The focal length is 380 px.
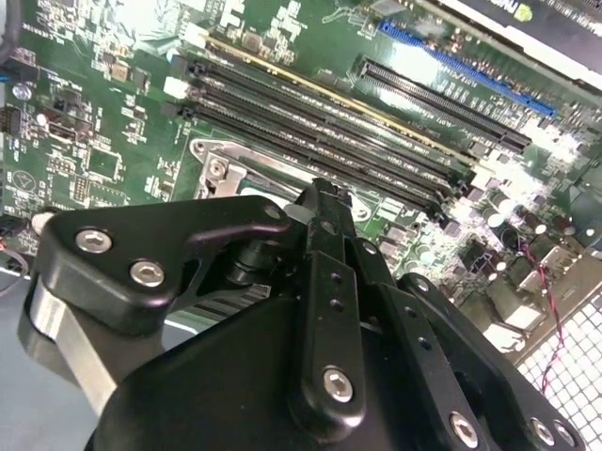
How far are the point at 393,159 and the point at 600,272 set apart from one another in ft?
0.393

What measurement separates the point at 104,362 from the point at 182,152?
0.148 metres

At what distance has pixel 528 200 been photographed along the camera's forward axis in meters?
0.202

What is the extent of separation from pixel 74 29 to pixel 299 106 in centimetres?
10.7

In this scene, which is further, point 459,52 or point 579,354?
point 579,354

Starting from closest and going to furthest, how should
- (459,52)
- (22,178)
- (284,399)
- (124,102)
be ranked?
1. (284,399)
2. (459,52)
3. (124,102)
4. (22,178)

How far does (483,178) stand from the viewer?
18.8 centimetres

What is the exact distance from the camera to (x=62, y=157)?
0.197m

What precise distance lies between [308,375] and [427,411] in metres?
0.023

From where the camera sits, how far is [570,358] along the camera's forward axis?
0.615 ft

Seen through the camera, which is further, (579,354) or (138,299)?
(579,354)

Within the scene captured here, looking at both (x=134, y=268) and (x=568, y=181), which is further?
(x=568, y=181)

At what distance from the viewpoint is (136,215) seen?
81mm

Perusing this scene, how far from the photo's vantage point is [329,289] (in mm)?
86

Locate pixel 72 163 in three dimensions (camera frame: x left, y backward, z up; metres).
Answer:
(0.121, -0.198, 0.033)

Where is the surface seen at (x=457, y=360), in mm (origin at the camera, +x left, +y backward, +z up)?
(-42, -99, -36)

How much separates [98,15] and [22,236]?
0.140m

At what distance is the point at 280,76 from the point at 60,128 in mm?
107

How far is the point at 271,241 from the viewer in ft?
0.346

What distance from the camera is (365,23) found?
16.2 cm

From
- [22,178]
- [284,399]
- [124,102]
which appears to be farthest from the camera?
[22,178]

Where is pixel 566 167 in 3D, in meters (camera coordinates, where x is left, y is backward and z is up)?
(-0.140, -0.193, 0.029)

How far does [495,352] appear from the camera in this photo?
99mm
